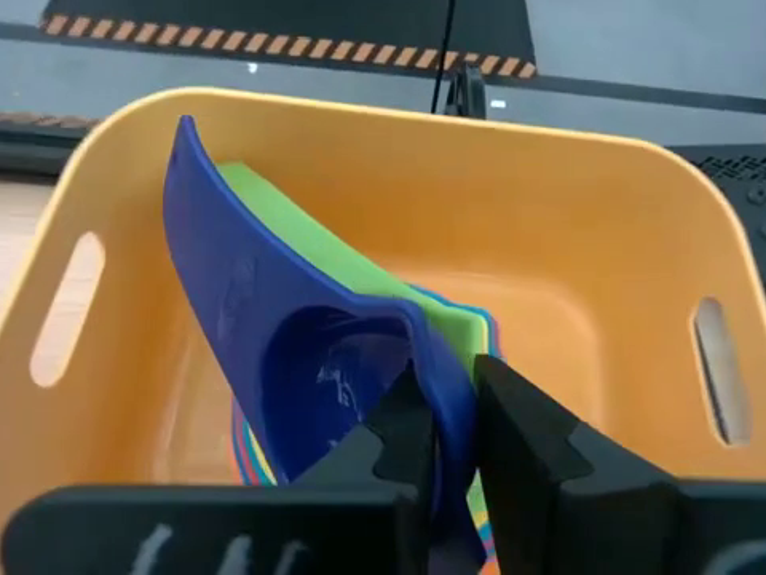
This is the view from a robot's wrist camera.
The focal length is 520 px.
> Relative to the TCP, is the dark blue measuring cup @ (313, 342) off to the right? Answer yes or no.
No.
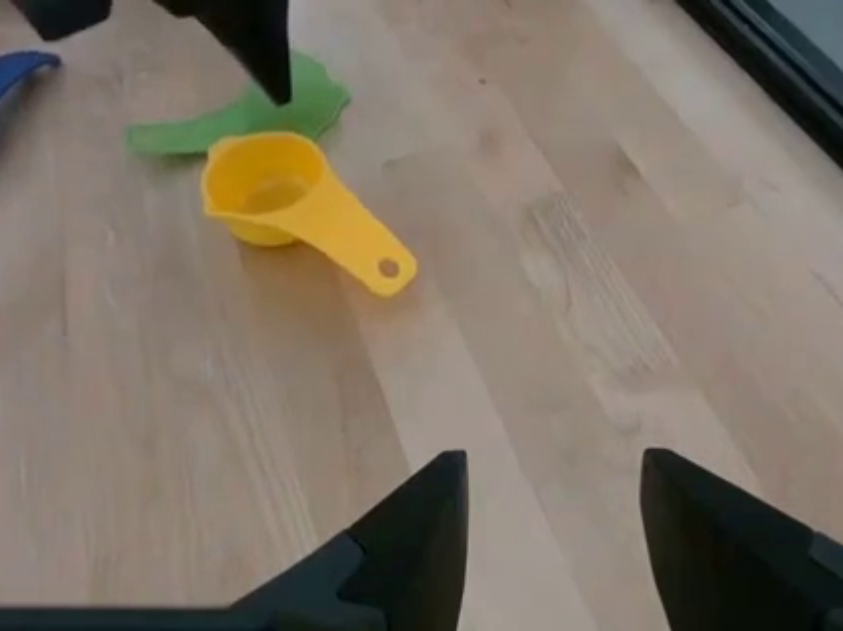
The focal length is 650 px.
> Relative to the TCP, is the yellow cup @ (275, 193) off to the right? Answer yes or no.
No.
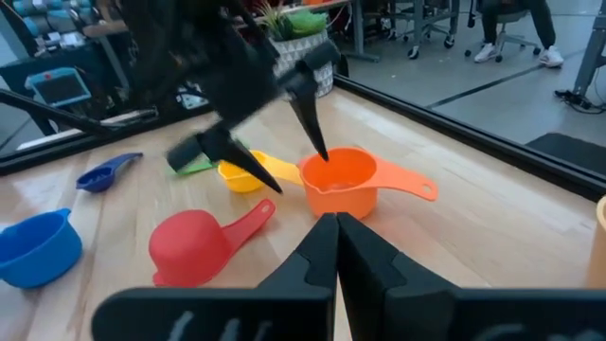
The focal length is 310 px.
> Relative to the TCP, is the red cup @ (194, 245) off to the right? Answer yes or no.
No.
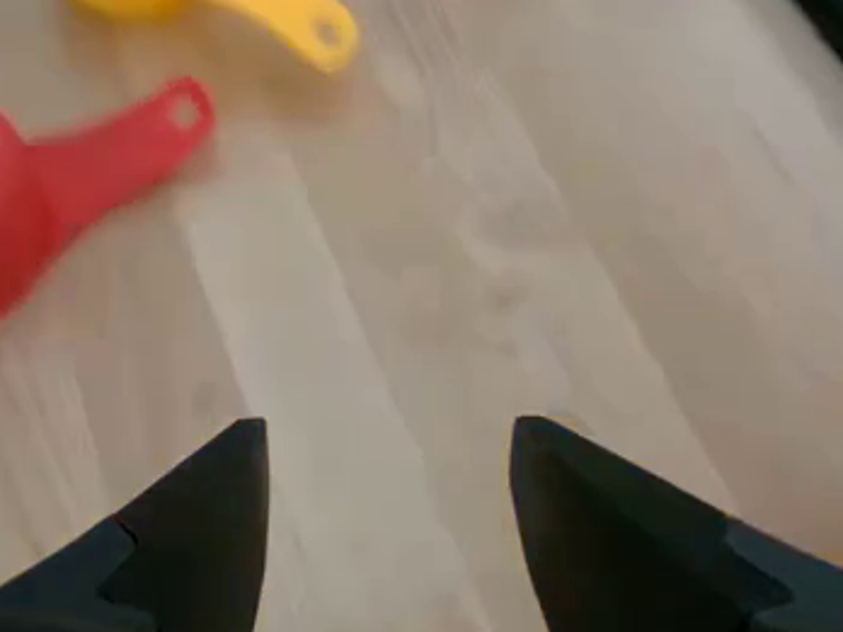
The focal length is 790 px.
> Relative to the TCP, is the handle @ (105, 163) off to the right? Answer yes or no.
No.
